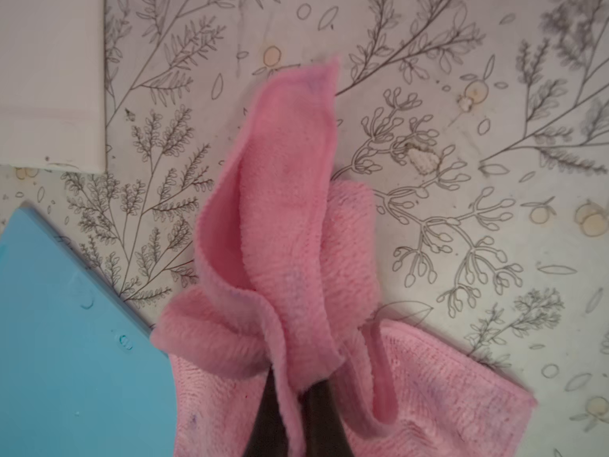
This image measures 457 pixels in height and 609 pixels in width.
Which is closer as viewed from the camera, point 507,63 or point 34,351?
point 507,63

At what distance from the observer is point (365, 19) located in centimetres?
12.8

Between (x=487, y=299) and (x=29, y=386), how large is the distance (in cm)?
25.2

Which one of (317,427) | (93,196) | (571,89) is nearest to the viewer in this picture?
(317,427)

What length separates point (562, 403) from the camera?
0.132 meters

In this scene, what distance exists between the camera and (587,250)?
0.418ft

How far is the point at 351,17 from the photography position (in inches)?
5.05

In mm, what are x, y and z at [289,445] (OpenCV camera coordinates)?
(-4, 49, 65)

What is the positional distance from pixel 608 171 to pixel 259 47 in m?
0.171

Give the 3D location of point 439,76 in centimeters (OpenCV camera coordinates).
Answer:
(6.2, -6.6, 12.6)

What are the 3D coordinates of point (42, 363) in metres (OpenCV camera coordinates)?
(-0.150, 0.072, 0.147)

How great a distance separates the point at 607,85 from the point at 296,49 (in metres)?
0.140

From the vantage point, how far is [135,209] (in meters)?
0.142

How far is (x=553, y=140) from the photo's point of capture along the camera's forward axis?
4.89 inches

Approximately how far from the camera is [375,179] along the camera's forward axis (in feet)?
0.429

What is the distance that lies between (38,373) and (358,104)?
22.3cm

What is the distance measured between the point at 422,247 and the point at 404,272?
0.014m

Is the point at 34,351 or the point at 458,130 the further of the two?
the point at 34,351

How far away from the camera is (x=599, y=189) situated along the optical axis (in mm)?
125

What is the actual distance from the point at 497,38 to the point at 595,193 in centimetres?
7.9

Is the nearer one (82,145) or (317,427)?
(317,427)

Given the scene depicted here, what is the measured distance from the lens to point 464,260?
13.0 centimetres

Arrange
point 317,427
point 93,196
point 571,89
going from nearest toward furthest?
point 317,427
point 571,89
point 93,196
